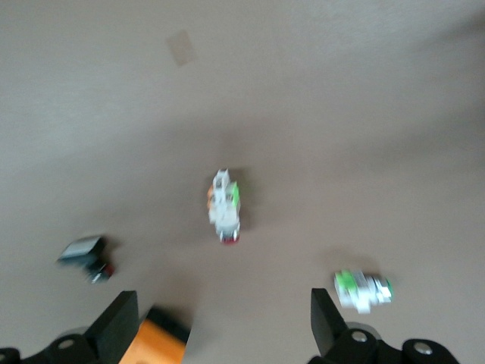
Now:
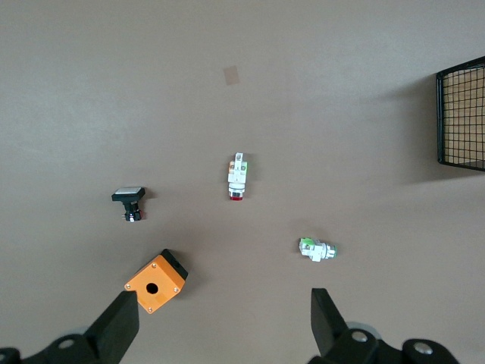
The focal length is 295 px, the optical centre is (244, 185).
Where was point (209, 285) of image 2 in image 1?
[221, 339]
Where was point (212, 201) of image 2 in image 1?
[199, 240]
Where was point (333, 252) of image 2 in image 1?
[387, 290]
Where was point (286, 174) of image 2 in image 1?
[299, 190]
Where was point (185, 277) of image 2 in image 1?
[186, 339]
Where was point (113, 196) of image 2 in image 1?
[61, 259]
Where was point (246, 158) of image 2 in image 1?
[234, 175]
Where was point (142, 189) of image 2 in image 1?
[100, 240]
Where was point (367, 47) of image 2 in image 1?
out of view
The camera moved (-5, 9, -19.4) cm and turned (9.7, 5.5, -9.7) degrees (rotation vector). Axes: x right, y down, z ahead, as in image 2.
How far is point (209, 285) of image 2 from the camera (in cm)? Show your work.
Match in image 1: (221, 339)
Lens distortion: small
With the camera's turn undone = (221, 339) rotated by (-9.7, -5.5, 9.7) degrees = (154, 403)
Parallax in y = 403 - 285 = 118 px
Pixels from centre = 403 - 185 = 218 px
Depth = (focal length · move down - pixels from centre · move ahead) / parallax = (295 · 9 - 218 · (-19.4)) / 118 = (2655 - (-4229.2)) / 118 = 6884.2 / 118 = 58.3 cm
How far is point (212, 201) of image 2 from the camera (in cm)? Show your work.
Match in image 1: (199, 240)
Lens distortion: small
With the camera's turn undone = (199, 240) rotated by (-9.7, -5.5, 9.7) degrees = (153, 284)
Parallax in y = 284 - 201 = 83 px
Pixels from centre = 284 - 185 = 99 px
Depth = (focal length · move down - pixels from centre · move ahead) / parallax = (295 · 9 - 99 · (-19.4)) / 83 = (2655 - (-1920.6)) / 83 = 4575.6 / 83 = 55.1 cm
